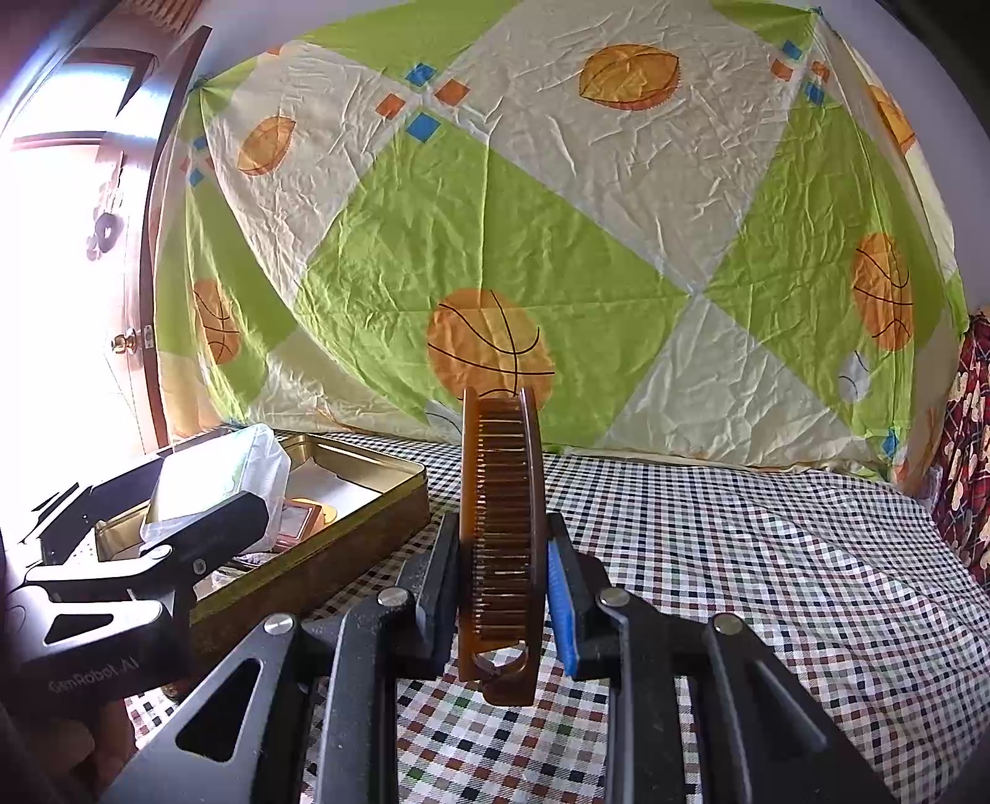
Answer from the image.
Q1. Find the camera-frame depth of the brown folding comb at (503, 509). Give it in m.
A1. The z-distance from the camera to the brown folding comb at (503, 509) is 0.107 meters.

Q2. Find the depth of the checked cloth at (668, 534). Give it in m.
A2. The z-distance from the camera to the checked cloth at (668, 534) is 0.301 meters.

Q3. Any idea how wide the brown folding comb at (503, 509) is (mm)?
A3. The estimated width of the brown folding comb at (503, 509) is 24 millimeters.

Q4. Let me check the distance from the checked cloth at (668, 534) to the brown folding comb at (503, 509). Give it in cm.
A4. The direct distance between the checked cloth at (668, 534) and the brown folding comb at (503, 509) works out to 25.3 centimeters.

